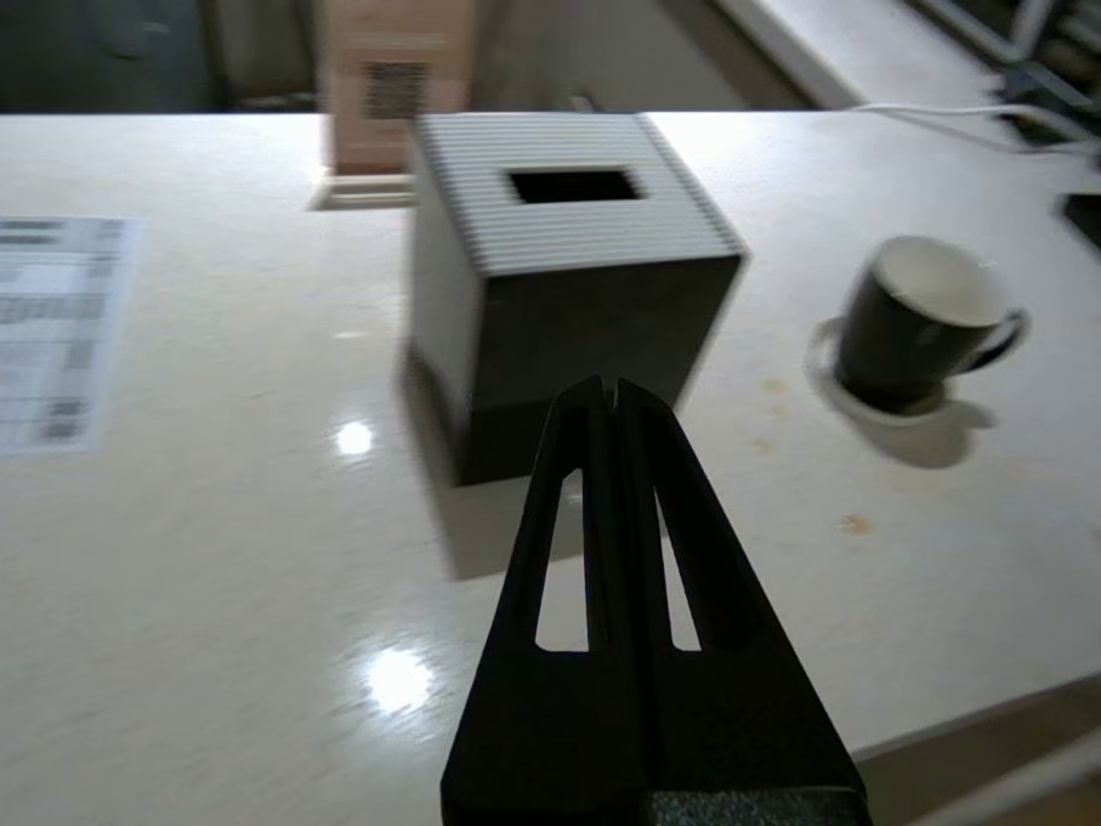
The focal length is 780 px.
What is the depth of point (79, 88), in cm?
155.7
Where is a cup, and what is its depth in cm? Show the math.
Location: (931, 305)
Edges: (839, 383), (987, 265)
Apparent span = √((987 - 839)² + (383 - 265)²) = 189 px
Actual span ≈ 12.1 cm
Distance = focal length × actual span / apparent span = 780 × 12.1 / 189 = 49.9 cm
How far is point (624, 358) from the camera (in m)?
0.422
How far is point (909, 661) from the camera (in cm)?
43.0
